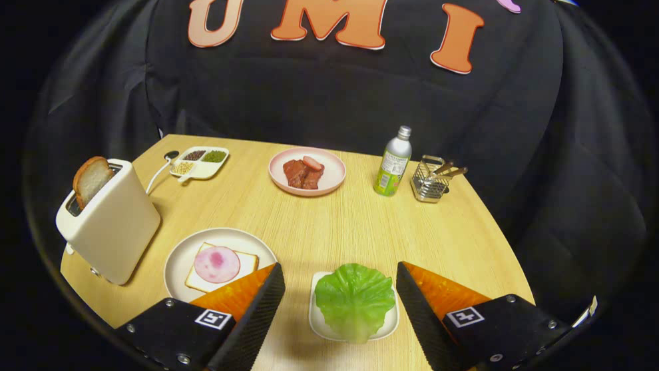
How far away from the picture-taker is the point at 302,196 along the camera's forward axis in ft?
1.74

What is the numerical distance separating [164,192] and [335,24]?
0.74 m

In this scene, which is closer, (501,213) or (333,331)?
(333,331)

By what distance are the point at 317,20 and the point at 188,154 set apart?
63.9 centimetres

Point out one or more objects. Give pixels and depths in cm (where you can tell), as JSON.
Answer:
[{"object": "seasoning dish", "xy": [201, 162], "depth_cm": 56.9}, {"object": "table", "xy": [335, 232], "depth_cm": 44.5}, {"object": "bread", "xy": [245, 260], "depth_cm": 33.3}, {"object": "wire basket", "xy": [431, 182]}, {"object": "bottle", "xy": [393, 162], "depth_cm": 49.3}, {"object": "plate", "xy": [179, 264], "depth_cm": 29.6}]

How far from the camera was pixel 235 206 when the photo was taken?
0.47 meters

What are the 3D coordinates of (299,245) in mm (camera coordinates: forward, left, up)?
(405, 58, -133)

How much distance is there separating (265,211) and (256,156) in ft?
0.92

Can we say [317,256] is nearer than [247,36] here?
Yes

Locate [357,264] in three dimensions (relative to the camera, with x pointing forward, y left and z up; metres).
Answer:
(0.338, -0.044, -0.151)

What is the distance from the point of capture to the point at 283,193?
1.748 ft

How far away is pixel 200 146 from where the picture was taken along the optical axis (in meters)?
0.64

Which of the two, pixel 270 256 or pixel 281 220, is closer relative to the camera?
pixel 270 256

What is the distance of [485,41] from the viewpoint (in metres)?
0.44

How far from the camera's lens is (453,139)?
71.6 cm

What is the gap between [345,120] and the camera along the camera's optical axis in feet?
2.41

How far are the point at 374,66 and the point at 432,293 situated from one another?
0.71 meters

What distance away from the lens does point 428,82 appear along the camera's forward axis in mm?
596
